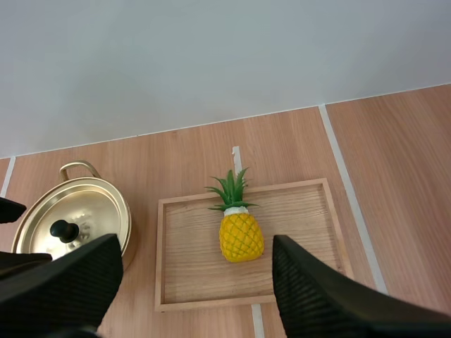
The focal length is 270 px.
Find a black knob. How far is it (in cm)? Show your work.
Position in the image: (64, 230)
Endpoints: (61, 241), (67, 222)
Span in pixels = √((67 − 61)² + (241 − 222)²) = 20 px
Actual span ≈ 2.7 cm
Distance from the camera = focal length × actual span / span in pixels = 270 × 2.7 / 20 = 36.5 cm
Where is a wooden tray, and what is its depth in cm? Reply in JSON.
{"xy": [177, 281], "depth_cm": 38.6}
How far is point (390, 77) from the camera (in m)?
0.439
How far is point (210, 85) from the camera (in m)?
0.418
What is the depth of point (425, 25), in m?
0.354
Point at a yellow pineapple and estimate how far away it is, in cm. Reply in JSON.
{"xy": [239, 229], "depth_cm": 34.7}
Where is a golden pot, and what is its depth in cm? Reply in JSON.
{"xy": [75, 220], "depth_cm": 37.9}
